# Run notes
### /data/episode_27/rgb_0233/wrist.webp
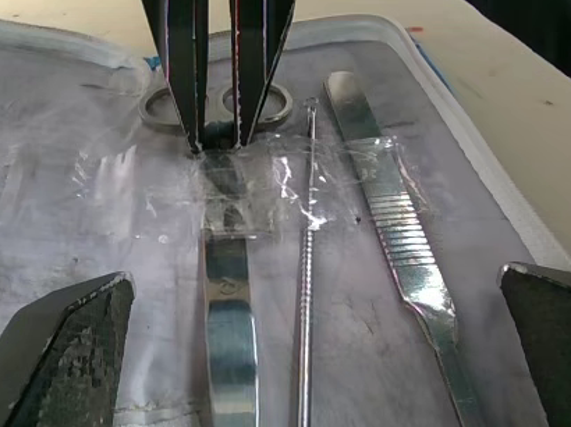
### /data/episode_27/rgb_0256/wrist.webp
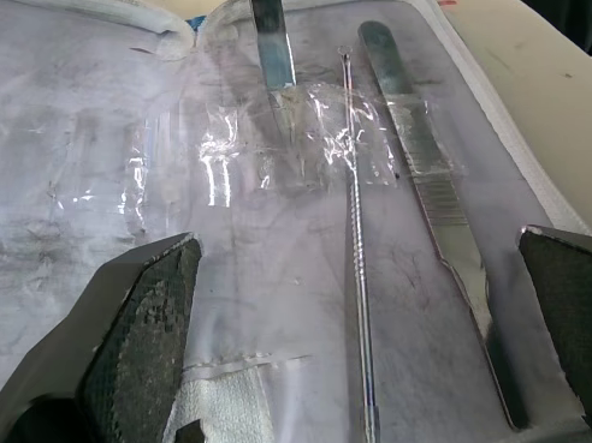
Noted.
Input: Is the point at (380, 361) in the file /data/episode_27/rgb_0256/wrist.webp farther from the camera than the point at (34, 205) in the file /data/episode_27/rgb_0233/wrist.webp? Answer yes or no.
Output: No.
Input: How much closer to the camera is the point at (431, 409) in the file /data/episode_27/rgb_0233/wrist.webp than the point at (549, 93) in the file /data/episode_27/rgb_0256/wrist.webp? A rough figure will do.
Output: 2 inches.
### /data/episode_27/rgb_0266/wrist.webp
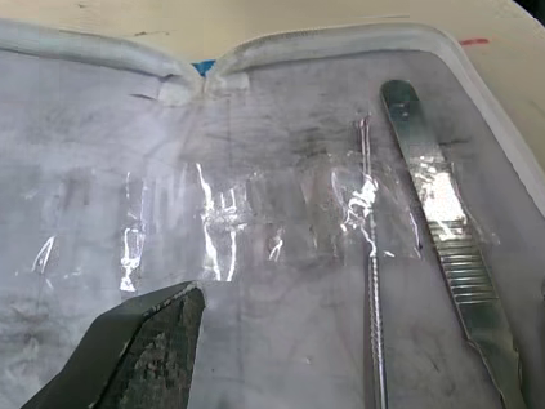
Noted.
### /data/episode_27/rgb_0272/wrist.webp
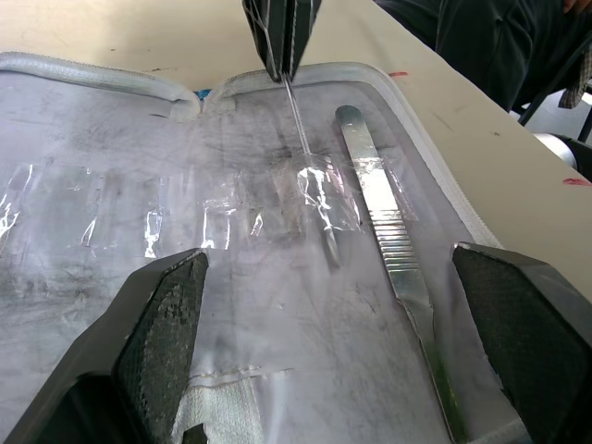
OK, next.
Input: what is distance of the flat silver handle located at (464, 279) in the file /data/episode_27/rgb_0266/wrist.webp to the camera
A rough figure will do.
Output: 4 inches.
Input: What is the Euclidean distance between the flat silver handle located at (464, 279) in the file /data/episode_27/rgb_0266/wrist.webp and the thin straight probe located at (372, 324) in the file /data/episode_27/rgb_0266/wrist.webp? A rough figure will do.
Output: 1 inch.
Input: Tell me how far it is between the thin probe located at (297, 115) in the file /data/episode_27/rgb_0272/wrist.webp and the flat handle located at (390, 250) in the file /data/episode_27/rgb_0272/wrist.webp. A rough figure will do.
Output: 3 inches.
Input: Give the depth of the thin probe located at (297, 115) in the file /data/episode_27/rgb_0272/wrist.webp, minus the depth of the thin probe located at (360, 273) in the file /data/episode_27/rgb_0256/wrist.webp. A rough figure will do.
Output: 2 inches.
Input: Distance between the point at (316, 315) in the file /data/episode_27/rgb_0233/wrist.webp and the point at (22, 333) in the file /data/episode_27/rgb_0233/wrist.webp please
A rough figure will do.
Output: 2 inches.
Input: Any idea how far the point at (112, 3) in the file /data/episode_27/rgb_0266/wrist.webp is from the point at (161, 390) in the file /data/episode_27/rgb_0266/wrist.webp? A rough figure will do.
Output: 8 inches.
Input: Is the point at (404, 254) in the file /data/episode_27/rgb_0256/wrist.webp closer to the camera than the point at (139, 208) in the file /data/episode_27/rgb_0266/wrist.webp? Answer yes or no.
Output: Yes.
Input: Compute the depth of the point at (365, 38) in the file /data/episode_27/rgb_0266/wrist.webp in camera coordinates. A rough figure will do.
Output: 7 inches.
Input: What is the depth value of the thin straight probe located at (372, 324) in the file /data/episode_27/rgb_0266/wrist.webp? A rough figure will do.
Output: 4 inches.
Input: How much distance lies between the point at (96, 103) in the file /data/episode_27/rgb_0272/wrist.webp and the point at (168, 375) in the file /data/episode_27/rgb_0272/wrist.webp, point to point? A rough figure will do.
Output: 5 inches.
